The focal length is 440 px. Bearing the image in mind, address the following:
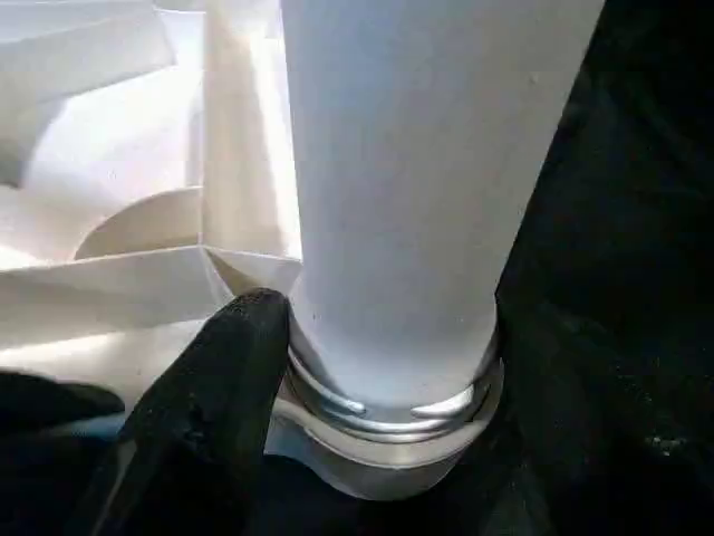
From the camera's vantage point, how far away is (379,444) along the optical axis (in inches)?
3.58

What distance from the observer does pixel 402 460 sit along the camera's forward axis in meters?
0.091

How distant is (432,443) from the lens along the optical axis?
0.092 metres

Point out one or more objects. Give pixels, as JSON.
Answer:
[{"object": "leg", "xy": [413, 180]}]
